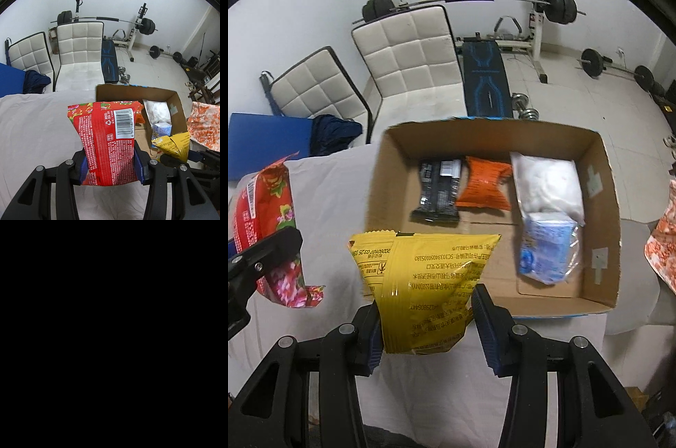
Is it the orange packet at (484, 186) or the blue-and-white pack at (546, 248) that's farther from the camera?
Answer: the orange packet
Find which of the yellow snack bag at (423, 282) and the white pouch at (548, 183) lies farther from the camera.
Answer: the white pouch
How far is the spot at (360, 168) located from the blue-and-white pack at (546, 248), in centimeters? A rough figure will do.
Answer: roughly 39 centimeters
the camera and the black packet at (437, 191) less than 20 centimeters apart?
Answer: no
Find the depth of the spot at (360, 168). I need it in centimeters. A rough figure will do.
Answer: roughly 42 centimeters
